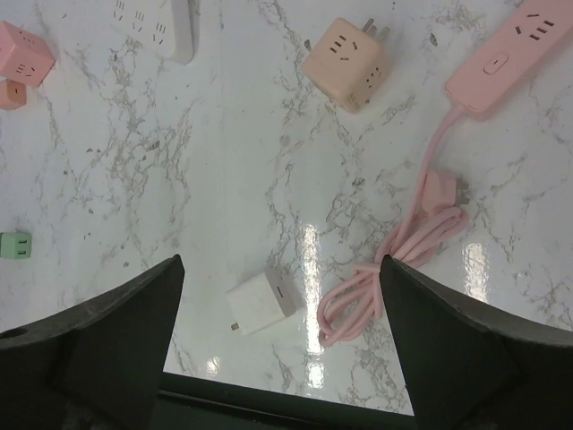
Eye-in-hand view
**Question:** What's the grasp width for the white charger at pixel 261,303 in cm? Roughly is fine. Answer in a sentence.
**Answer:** The white charger at pixel 261,303 measures 6 cm across.

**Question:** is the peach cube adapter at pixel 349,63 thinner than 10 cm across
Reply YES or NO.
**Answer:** YES

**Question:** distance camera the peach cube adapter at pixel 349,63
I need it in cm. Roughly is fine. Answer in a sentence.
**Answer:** Relative to the camera, the peach cube adapter at pixel 349,63 sits at a depth of 30 cm.

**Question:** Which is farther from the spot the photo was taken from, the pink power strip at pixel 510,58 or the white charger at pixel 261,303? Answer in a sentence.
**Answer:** Checking the pink power strip at pixel 510,58 against the white charger at pixel 261,303, the farther from the camera turns out to be the white charger.

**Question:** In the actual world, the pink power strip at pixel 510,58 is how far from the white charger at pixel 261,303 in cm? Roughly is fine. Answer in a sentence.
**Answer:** The pink power strip at pixel 510,58 and the white charger at pixel 261,303 sit about 31 cm from each other.

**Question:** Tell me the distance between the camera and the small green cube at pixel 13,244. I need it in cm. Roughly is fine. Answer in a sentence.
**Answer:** The distance between the lens and the small green cube at pixel 13,244 is 55 cm.

